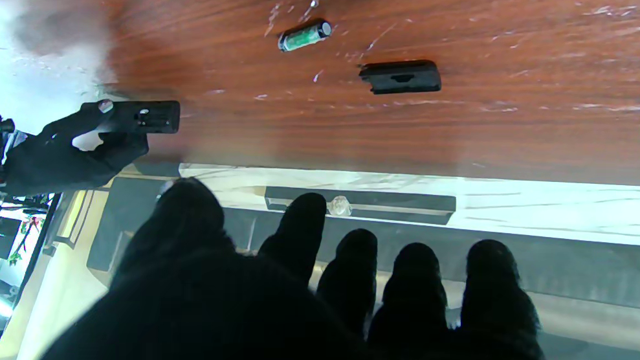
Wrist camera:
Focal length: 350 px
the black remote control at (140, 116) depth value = 36.8 centimetres
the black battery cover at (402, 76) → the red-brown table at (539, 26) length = 8.7 centimetres
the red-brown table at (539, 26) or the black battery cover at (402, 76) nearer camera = the red-brown table
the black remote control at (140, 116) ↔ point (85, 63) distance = 7.5 centimetres
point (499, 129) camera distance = 32.4 centimetres
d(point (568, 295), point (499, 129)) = 29.9 centimetres
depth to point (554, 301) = 48.6 centimetres
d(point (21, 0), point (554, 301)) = 64.3 centimetres
